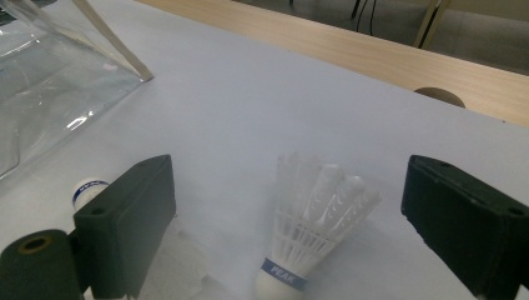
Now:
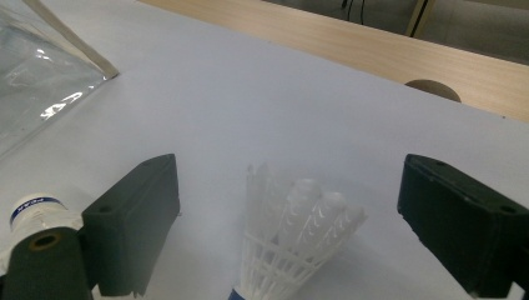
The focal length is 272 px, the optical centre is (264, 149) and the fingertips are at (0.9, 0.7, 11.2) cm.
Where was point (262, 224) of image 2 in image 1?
[293, 203]
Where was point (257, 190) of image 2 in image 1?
[288, 175]
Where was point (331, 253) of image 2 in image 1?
[351, 228]
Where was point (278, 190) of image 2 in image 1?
[308, 174]
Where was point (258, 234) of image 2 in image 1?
[289, 211]
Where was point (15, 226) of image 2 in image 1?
[79, 203]
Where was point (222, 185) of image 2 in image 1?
[251, 175]
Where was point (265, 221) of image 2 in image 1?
[295, 200]
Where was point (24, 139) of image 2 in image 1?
[72, 133]
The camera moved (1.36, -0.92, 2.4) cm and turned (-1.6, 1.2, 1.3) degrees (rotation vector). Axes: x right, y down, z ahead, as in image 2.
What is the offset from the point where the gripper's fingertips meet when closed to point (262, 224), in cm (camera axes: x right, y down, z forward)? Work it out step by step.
Same point in image 1: (293, 203)
Lens distortion: small
With the camera's turn undone = (293, 203) rotated by (1.6, -1.2, -1.3) degrees = (288, 194)
Parallax in y = 194 - 224 = -30 px
Pixels from centre = 194 - 149 = 45 px
Depth = (focal length * move down - pixels from centre * move ahead) / parallax = (272 * (-0.92) - 45 * 2.4) / (-30) = (-250.24 - 108) / (-30) = -358.24 / (-30) = 11.9 cm
Right of the camera = (x - centre x) * depth / focal length = (262 - 264) * 11.9 / 272 = -0.1 cm
Down from the camera = (y - centre y) * depth / focal length = (224 - 149) * 11.9 / 272 = 3.3 cm
Offset = (right, down, depth) - fingertips = (-0.1, 3.3, 11.9) - (0.9, 0.7, 11.2) = (-1.0, 2.6, 0.7) cm
Between the fingers? no
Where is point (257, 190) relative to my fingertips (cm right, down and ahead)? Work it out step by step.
Same point in image 1: (288, 175)
Lens distortion: small
With the camera's turn undone = (288, 175) rotated by (1.6, -1.2, -1.3) degrees = (283, 167)
Parallax in x = 283 - 257 = 26 px
Pixels from centre = 283 - 264 = 19 px
Depth = (focal length * move right - pixels from centre * move ahead) / parallax = (272 * 1.36 - 19 * 2.4) / 26 = (369.92 - 45.6) / 26 = 324.32 / 26 = 12.5 cm
Right of the camera = (x - centre x) * depth / focal length = (257 - 264) * 12.5 / 272 = -0.3 cm
Down from the camera = (y - centre y) * depth / focal length = (190 - 149) * 12.5 / 272 = 1.9 cm
Offset = (right, down, depth) - fingertips = (-0.3, 1.9, 12.5) - (0.9, 0.7, 11.2) = (-1.2, 1.2, 1.3) cm
Between the fingers? maybe
